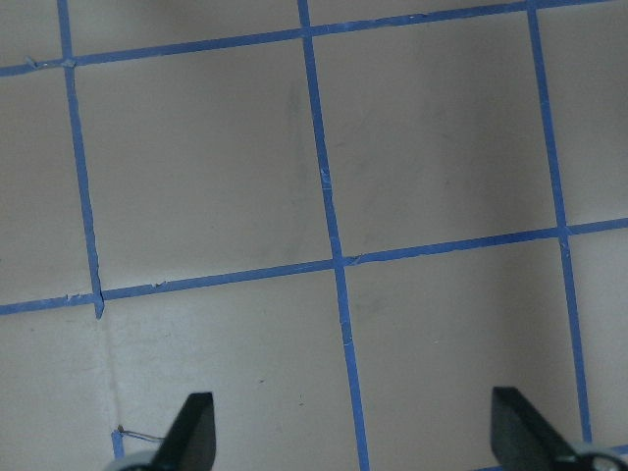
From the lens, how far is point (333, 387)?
18.59 inches

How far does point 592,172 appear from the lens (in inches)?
18.85

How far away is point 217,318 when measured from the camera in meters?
0.468

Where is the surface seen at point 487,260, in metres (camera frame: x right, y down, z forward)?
(0.178, 0.026, 0.476)

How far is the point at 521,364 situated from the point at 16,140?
568 millimetres

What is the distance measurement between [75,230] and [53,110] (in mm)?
123

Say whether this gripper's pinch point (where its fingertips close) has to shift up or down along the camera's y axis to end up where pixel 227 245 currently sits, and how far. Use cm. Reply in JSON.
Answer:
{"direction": "up", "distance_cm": 4.7}

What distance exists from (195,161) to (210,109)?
2.17 inches

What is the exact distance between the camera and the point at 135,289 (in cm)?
46.5

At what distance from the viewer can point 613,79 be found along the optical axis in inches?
18.84

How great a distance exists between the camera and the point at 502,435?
0.446 feet

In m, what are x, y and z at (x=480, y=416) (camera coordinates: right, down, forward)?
(0.172, 0.190, 0.478)

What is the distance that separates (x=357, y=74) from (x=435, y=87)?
82 millimetres

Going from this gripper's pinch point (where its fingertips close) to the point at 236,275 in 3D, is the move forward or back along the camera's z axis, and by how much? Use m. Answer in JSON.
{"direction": "forward", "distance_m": 0.308}

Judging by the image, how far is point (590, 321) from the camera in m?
0.480

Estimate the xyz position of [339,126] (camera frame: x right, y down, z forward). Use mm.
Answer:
(24, -113, 470)

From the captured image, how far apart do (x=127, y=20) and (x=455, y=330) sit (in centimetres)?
46.4

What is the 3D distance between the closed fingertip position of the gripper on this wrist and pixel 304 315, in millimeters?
312

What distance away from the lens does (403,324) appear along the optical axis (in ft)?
1.555

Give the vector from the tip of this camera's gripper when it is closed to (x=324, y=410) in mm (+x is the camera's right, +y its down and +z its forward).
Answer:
(-3, 124, 312)

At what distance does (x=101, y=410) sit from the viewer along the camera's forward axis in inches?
18.30

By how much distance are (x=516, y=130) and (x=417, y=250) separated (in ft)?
0.535
